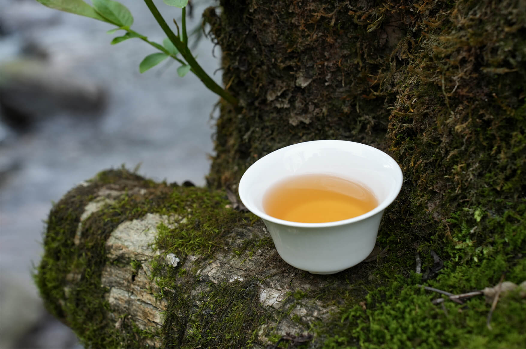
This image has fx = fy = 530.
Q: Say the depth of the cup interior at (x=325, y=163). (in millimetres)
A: 266 millimetres.
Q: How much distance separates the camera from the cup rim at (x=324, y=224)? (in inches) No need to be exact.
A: 9 inches.
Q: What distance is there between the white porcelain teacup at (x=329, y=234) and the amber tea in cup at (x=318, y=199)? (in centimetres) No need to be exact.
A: 3 centimetres.
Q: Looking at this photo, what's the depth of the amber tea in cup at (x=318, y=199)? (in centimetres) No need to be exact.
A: 25 centimetres.
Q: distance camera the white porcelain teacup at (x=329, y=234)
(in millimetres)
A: 224 millimetres.
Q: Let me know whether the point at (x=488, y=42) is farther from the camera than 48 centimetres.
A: Nope.
